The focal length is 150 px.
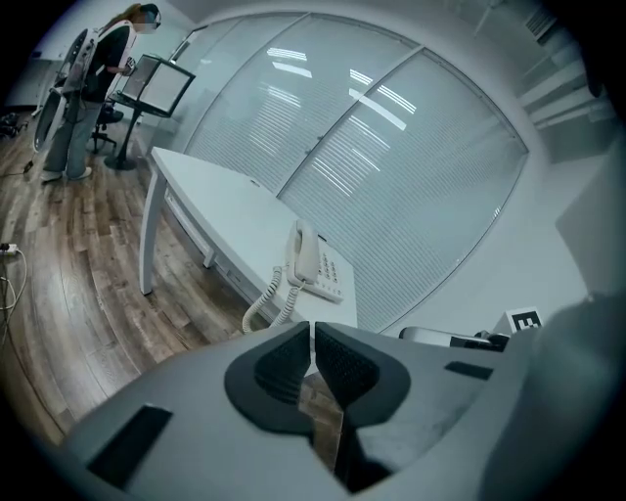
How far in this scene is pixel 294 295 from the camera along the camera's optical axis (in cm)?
25.2

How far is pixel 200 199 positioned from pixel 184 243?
42.21 inches

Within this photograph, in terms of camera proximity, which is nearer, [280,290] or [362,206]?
[280,290]

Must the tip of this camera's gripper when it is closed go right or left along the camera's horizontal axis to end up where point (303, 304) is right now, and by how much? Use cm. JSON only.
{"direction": "left", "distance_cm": 2.7}

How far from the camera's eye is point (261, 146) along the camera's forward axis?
78.8 cm

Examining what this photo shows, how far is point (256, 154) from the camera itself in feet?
2.641

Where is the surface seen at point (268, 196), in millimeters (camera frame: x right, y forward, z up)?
(-239, 734, 284)

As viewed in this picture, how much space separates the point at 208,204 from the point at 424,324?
4.064ft

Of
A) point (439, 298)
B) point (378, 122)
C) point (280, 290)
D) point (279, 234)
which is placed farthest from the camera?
point (439, 298)

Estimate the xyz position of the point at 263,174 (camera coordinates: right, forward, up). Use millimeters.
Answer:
(-308, 821, 462)

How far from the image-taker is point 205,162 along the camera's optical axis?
0.476m

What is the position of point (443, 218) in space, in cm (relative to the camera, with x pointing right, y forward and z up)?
(72.1, 65.8, 17.5)

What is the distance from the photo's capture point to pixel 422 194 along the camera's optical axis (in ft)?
2.184

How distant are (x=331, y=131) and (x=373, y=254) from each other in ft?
2.446

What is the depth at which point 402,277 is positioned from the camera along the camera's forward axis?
2.529 feet

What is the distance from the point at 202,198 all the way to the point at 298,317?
34.0 cm

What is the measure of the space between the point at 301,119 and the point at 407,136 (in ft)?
2.013

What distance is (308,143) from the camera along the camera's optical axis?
729mm

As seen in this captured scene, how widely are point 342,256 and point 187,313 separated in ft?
3.161

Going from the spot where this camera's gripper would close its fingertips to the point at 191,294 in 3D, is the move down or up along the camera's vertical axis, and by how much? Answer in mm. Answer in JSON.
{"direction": "down", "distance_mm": 227}

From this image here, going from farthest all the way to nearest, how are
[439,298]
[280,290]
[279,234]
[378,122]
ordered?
[439,298] → [378,122] → [279,234] → [280,290]

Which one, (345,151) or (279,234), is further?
(345,151)

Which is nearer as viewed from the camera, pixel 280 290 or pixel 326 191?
pixel 280 290

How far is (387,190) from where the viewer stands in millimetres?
709

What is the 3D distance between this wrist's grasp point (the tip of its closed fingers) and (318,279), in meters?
0.216

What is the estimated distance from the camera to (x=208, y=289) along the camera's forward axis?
88.1 centimetres

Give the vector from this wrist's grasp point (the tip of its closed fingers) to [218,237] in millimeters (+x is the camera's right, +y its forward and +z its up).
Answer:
(-186, 138, 77)
